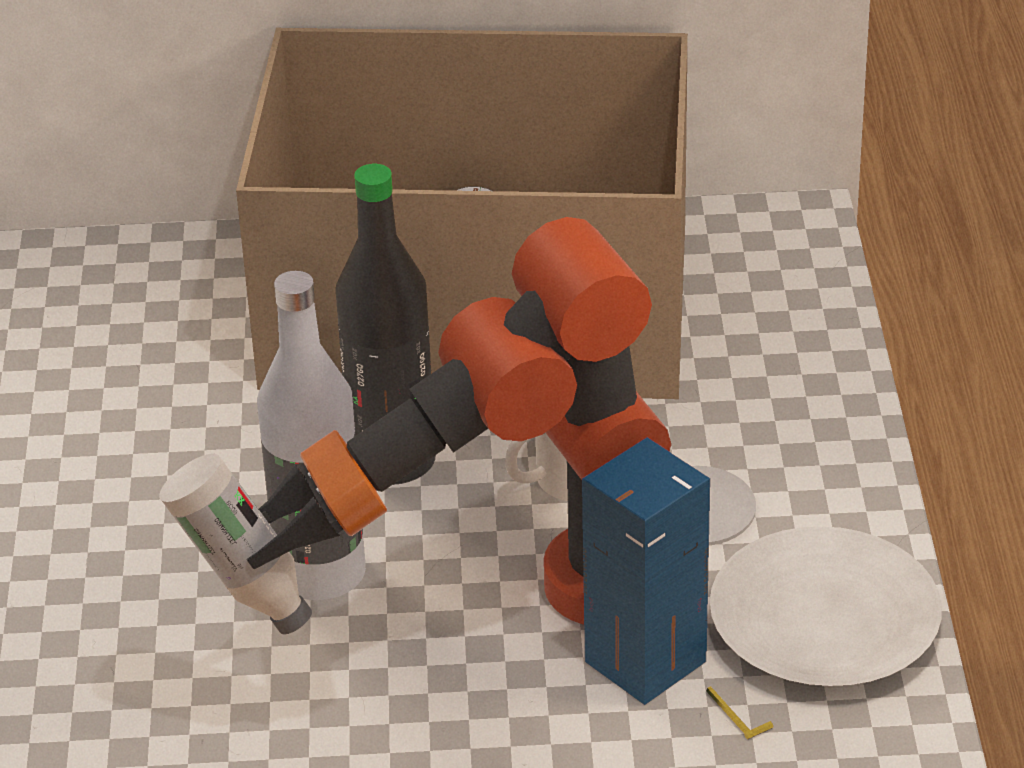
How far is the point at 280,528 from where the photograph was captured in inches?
93.10

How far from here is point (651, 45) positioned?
2658mm

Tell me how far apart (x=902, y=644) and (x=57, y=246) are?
95.0 cm

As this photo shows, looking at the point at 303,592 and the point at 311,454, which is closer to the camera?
the point at 311,454

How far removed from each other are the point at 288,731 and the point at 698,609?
33.7 centimetres

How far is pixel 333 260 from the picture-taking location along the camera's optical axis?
2519mm

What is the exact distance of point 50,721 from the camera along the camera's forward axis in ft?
7.55

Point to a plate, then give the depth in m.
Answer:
(825, 606), 2.373 m

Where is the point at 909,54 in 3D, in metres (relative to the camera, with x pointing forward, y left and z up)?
(4.222, -0.579, 0.480)

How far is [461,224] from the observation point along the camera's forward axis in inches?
97.84

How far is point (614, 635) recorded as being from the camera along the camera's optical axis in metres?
2.28

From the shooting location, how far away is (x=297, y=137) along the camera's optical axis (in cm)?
274.9

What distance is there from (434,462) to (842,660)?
0.42m

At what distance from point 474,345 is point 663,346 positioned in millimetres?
407

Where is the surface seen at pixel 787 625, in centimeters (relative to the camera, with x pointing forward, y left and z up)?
(235.7, -22.4, -19.6)

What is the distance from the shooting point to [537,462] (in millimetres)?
2495

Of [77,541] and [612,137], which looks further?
[612,137]

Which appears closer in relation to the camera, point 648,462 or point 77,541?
point 648,462
